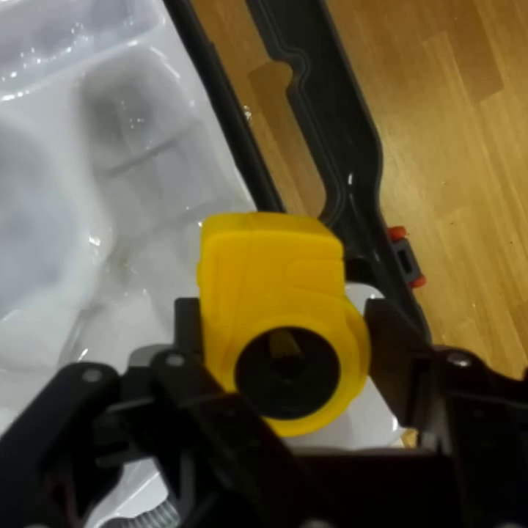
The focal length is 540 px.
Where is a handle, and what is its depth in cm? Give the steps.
Pixel: (349, 139)
Edge pixels: (320, 175), (382, 153)
Size in pixels = sqrt((382 - 320)^2 + (175 - 153)^2) = 66 px
Physical size: about 2.3 cm
Depth = focal length * physical size / size in pixels = 540 * 2.3 / 66 = 18.8 cm
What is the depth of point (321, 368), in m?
0.16
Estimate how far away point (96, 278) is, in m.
0.18
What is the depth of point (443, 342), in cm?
38.4
